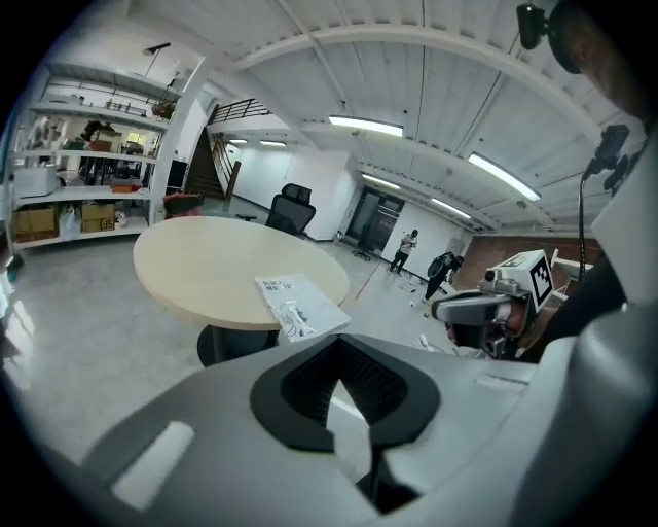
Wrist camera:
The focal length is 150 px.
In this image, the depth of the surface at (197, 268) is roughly 37.3 cm.
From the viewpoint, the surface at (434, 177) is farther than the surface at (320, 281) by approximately 251.7 cm.
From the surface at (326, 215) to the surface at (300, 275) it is 411.3 cm.
